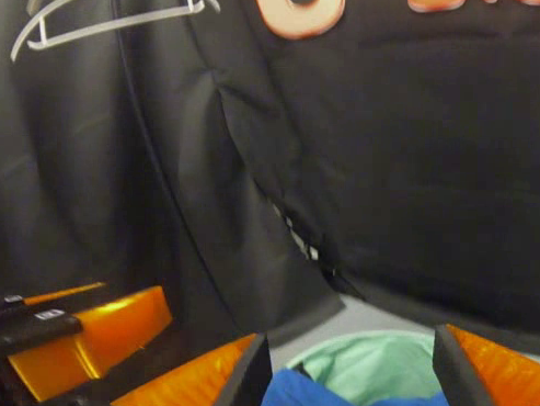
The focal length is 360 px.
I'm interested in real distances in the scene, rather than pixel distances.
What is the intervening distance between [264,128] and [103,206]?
22.75 inches

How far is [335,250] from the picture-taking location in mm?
1202

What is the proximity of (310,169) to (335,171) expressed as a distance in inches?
4.56

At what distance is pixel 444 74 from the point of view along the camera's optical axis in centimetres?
60.6

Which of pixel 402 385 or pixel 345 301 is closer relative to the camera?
pixel 402 385

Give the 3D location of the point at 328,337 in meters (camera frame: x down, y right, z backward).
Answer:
(0.521, 0.180, -1.110)

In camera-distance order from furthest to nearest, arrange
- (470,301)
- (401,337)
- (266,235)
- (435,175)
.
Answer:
(266,235)
(470,301)
(435,175)
(401,337)

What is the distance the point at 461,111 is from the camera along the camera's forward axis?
0.63 meters

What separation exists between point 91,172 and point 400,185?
2.708ft

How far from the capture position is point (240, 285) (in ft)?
3.99

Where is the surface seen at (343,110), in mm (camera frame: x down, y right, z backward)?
(-267, 181, -849)

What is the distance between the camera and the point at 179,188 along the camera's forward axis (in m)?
1.09

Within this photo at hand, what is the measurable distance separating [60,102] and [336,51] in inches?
29.07

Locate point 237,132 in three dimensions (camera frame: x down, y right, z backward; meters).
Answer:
(-0.265, -0.115, -1.154)

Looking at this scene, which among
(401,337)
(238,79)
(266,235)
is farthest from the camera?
(266,235)

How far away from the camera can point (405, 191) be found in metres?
0.85

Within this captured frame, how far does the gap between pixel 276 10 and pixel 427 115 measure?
0.51 metres

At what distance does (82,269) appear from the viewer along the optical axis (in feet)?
3.00

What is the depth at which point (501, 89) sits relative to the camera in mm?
537

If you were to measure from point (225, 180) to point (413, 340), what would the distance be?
2.687 ft

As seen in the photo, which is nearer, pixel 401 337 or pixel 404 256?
pixel 401 337

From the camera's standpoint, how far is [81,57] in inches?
30.76
